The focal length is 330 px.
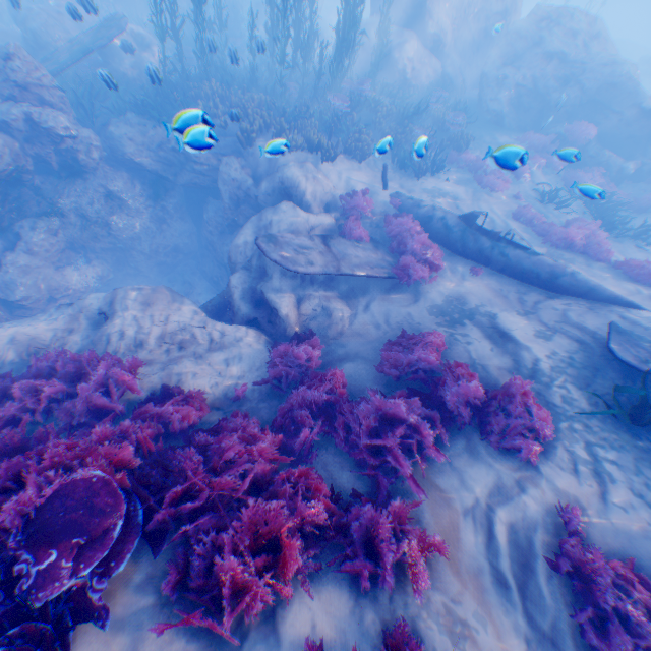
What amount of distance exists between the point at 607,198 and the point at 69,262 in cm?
2241

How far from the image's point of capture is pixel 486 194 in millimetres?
13961

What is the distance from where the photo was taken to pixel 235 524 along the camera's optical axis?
3443mm

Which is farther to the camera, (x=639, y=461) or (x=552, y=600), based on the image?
(x=639, y=461)

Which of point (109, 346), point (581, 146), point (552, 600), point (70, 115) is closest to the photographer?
point (552, 600)

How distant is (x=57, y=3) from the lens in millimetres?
16016

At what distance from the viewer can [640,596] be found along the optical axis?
141 inches

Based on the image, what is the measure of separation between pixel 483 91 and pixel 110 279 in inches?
830

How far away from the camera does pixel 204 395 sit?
649cm

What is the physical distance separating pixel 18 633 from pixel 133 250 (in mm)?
13489

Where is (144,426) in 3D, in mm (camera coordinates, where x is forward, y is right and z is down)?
(4926, -2732, 1532)

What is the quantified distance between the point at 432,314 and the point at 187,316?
19.9ft

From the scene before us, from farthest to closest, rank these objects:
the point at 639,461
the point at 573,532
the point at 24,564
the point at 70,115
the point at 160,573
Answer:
the point at 70,115 → the point at 639,461 → the point at 573,532 → the point at 160,573 → the point at 24,564

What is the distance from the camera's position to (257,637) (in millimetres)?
3248

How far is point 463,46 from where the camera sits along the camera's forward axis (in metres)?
19.6

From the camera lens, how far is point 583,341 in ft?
22.2

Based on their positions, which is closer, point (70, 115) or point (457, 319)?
point (457, 319)

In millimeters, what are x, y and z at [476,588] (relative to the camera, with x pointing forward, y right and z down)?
(3850, 1786, 3110)

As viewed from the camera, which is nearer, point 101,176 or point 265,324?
point 265,324

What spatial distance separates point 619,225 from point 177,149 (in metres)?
18.1

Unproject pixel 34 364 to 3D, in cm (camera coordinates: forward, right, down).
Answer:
(621, -556, 75)

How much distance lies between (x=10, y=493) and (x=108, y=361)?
9.10 feet

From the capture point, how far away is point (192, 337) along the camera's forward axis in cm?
777
